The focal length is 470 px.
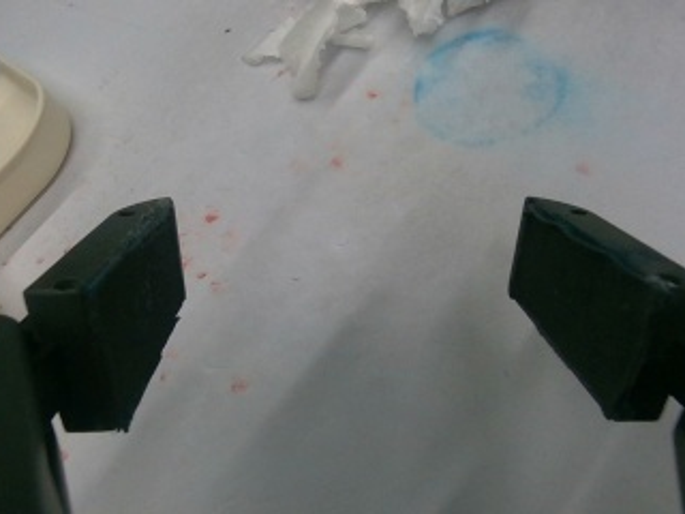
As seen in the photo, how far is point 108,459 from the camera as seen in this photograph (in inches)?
4.97

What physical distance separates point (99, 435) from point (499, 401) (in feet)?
0.360

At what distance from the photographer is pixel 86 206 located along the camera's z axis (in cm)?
17.4

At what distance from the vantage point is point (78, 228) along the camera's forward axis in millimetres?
170

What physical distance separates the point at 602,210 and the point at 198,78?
0.158 metres

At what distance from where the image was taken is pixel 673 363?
71 mm

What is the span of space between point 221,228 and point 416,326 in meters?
0.072

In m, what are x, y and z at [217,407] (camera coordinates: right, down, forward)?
(-0.034, 0.041, 0.125)

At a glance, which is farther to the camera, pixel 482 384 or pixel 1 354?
pixel 482 384

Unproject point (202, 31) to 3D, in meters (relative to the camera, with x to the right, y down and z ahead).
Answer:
(-0.063, -0.102, 0.206)

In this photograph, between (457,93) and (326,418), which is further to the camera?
(457,93)

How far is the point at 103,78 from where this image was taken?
211mm

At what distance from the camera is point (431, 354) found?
0.384 ft

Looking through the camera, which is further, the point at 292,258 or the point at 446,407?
the point at 292,258

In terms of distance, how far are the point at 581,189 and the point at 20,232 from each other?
19.8 cm

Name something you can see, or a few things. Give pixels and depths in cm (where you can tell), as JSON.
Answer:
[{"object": "scraps", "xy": [320, 37], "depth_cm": 18.2}, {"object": "faint blue ring", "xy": [491, 86]}]

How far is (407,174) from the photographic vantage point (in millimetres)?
143

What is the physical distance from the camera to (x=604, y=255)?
75 mm
